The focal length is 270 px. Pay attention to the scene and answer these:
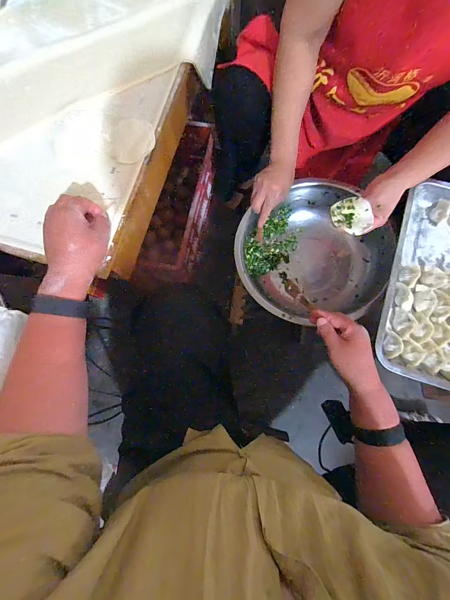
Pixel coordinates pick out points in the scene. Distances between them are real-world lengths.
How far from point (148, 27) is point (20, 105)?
288mm

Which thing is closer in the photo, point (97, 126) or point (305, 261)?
point (97, 126)

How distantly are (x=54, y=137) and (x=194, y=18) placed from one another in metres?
0.357

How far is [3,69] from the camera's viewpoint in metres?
0.503

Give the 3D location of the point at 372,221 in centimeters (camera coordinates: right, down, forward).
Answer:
(27.6, -14.7, 49.9)

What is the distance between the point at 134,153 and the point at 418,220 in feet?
1.921

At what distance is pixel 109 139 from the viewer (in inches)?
18.65

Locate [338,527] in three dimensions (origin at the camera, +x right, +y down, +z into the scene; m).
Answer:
(0.111, 0.222, 0.261)

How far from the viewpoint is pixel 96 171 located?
1.525 ft

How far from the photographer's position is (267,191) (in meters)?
0.565

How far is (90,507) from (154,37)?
2.467ft

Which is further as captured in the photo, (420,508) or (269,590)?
(420,508)

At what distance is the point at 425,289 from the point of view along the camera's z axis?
0.516m

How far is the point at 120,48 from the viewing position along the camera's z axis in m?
0.516

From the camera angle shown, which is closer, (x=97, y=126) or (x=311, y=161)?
(x=97, y=126)

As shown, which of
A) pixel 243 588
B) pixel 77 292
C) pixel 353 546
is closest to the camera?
pixel 243 588

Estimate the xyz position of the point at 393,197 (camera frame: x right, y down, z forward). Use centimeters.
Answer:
(30.8, -18.8, 49.0)

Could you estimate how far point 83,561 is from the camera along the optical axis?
197mm

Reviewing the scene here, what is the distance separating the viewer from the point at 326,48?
0.535m

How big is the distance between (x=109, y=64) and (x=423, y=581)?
2.735 ft

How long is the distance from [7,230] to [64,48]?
37.9 cm

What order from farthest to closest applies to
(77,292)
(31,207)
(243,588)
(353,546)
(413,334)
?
(413,334) → (31,207) → (77,292) → (353,546) → (243,588)

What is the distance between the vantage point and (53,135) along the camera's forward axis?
0.477 m
